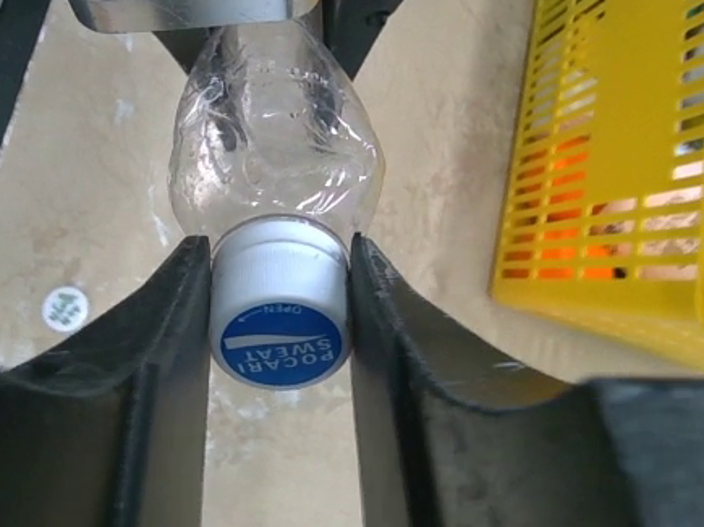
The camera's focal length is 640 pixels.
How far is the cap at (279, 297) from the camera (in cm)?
13.8
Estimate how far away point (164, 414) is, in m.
0.084
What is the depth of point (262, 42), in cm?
16.2
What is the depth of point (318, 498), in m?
0.452
